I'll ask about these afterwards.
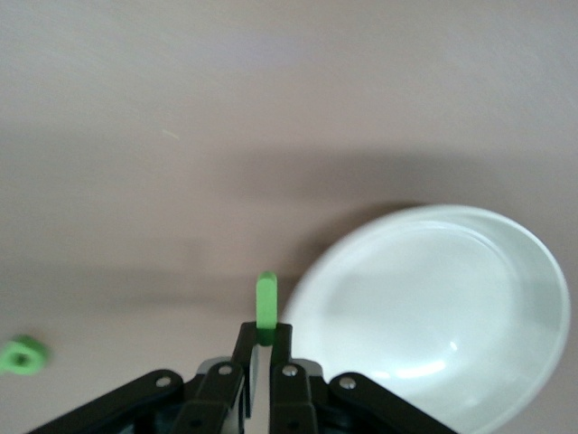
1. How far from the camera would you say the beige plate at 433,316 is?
I'd estimate 25.3cm.
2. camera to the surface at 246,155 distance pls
Its depth is about 21.0cm.
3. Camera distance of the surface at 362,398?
About 10.2cm from the camera.
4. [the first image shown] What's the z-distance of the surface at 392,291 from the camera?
Roughly 24.3cm from the viewpoint.
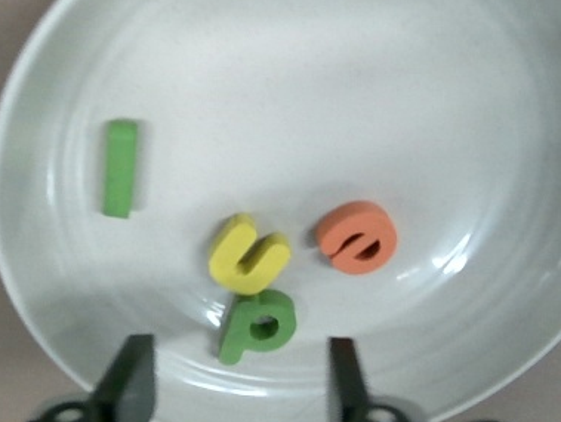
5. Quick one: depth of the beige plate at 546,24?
It's roughly 16.1cm from the lens.
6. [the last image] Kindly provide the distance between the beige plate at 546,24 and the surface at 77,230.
~15.4cm
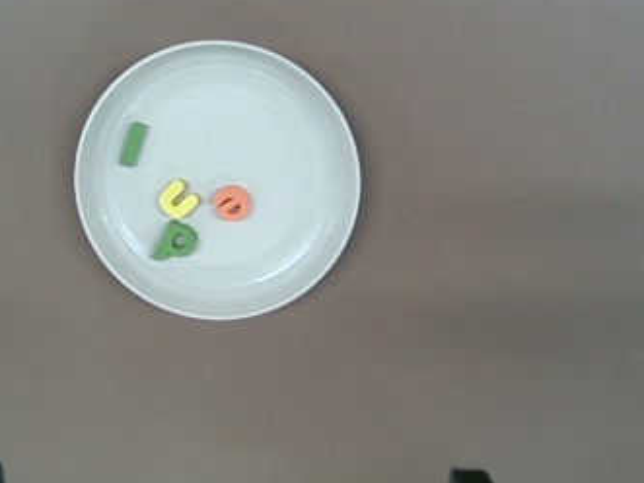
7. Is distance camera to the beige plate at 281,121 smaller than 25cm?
no
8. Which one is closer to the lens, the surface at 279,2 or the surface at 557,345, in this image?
The surface at 279,2 sits closer.
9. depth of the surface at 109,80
It's 51.7cm away.
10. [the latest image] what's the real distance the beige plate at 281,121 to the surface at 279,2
About 8.1cm.
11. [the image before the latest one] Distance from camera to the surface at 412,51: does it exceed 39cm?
no
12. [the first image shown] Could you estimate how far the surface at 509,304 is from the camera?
That's 25.2cm.
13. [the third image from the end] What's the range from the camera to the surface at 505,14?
19.9cm or so.
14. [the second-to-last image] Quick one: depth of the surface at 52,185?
The surface at 52,185 sits about 17.0cm away.
